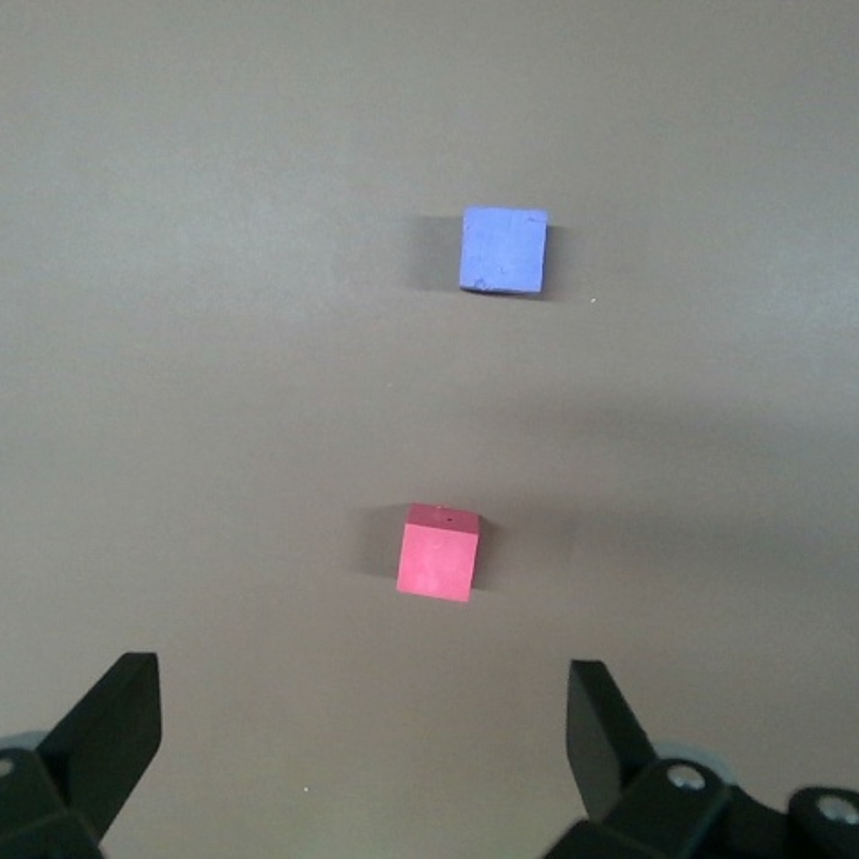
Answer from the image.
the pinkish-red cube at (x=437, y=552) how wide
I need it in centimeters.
6.2 centimeters
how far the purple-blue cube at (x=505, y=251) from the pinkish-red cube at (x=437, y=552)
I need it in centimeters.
24.1 centimeters
